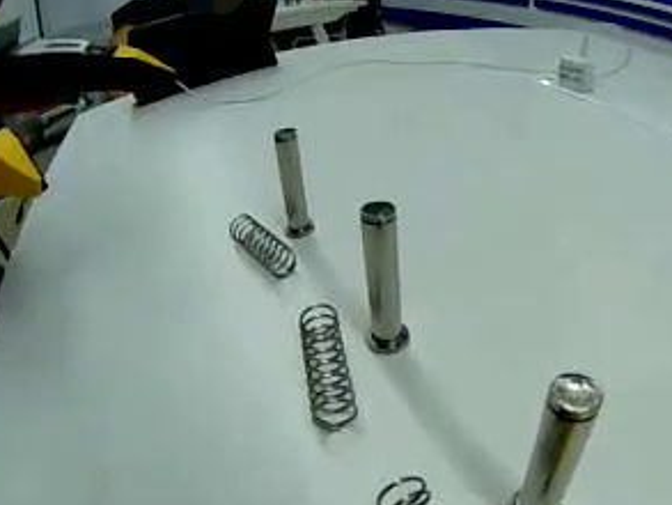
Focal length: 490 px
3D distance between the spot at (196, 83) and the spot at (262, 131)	34.1 centimeters.
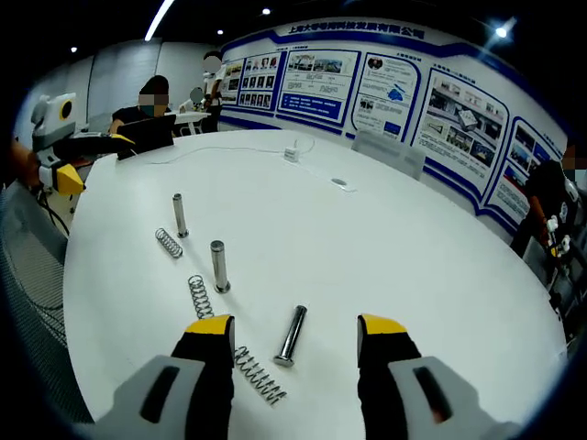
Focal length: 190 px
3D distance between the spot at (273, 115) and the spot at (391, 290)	313.7 centimeters.
